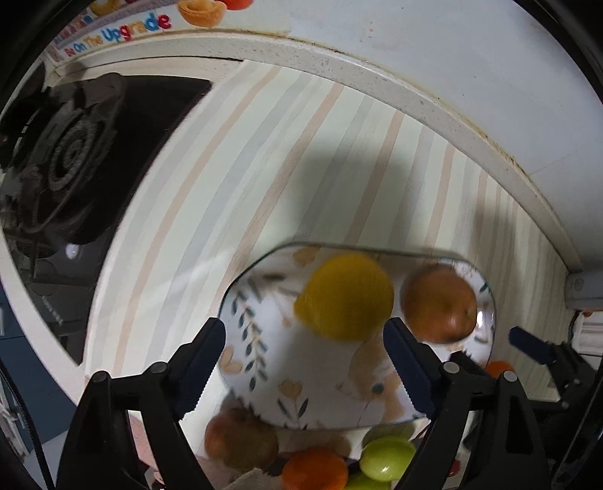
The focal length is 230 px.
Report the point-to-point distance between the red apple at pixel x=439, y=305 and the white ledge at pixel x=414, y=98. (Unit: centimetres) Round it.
23 cm.
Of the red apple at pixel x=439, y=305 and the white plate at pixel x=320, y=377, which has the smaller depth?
The red apple.
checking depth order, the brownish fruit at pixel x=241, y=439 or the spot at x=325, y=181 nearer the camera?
The brownish fruit at pixel x=241, y=439.
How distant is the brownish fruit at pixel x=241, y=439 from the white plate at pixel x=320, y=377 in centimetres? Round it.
9 cm.
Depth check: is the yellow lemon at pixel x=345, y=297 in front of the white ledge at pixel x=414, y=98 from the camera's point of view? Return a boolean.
True
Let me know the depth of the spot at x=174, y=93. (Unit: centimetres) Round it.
21 cm.
